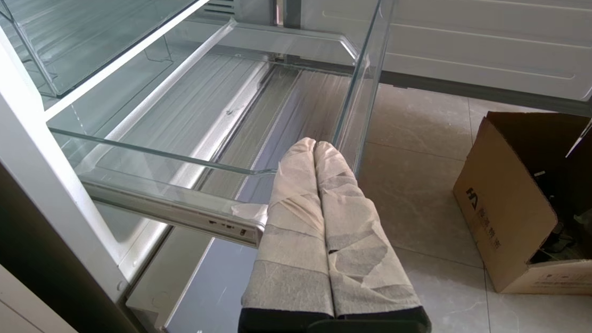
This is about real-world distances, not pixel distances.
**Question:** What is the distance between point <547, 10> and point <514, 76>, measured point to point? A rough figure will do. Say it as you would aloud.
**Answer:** Ten centimetres.

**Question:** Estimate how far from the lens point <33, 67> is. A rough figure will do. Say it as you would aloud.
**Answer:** Twenty-five centimetres.

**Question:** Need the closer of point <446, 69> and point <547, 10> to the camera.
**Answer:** Point <547, 10>.

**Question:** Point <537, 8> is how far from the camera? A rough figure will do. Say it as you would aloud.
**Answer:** Fifty-one centimetres.

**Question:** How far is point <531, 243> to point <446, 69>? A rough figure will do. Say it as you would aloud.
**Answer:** Sixty-nine centimetres.

